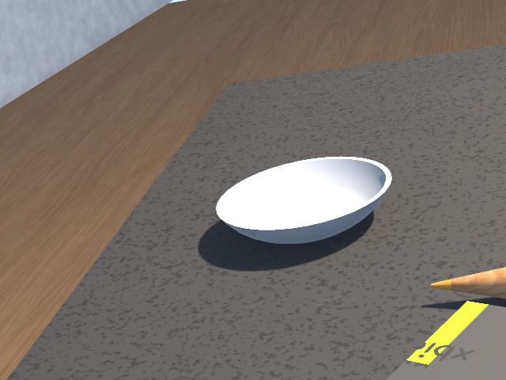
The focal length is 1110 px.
<question>How much extra depth does the spot at (263, 12) have over the spot at (387, 146)? Round it. Don't use digits.</question>
<answer>Four hundred eight centimetres</answer>
<question>I need to know which is nearer the camera, the spot at (411, 376) or the bowl located at (305, 199).</question>
<answer>The spot at (411, 376)</answer>
<question>Distance of the spot at (351, 172) relative to the bowl located at (305, 199)? Round it. Don't use digits.</question>
<answer>Three centimetres</answer>
<question>what depth is the spot at (349, 159) at
Round it. Don't use digits.</question>
<answer>Sixty-two centimetres</answer>
